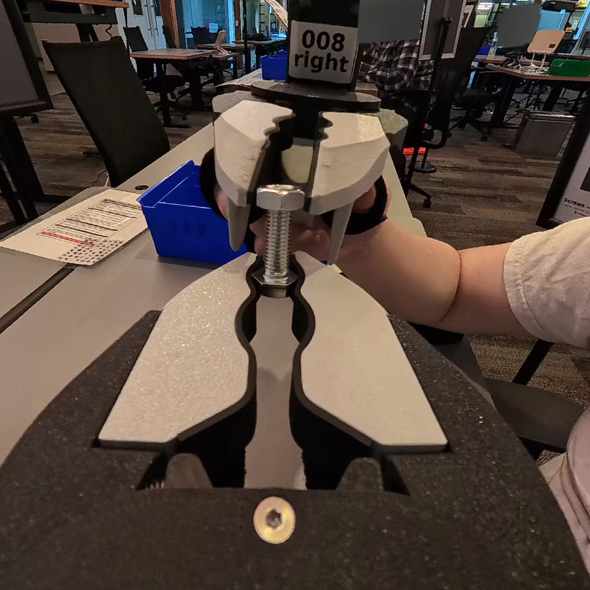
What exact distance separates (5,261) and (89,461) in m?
0.642

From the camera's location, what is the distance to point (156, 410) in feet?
0.224

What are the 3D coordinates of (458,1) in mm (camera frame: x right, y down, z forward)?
(738, -1340, 1543)

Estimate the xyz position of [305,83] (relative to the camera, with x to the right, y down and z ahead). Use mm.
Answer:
(5, -132, 207)

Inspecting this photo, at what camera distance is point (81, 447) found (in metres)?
0.061

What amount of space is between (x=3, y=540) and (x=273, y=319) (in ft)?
1.366

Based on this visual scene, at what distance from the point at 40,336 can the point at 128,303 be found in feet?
0.354

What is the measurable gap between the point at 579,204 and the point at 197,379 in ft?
2.659

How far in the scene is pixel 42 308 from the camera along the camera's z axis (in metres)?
0.450

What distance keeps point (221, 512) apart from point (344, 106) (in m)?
0.178

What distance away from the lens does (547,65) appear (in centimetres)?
386.4

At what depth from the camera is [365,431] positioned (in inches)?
2.67

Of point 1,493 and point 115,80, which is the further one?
point 115,80

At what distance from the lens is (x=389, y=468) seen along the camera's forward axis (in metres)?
0.064

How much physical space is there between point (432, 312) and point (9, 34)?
1.006m

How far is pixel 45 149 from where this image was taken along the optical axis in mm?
3212

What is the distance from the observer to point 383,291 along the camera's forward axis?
37.5 centimetres

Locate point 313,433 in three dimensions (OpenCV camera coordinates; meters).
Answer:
(0.003, 0.028, 0.073)

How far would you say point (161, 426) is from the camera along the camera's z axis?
0.066 m
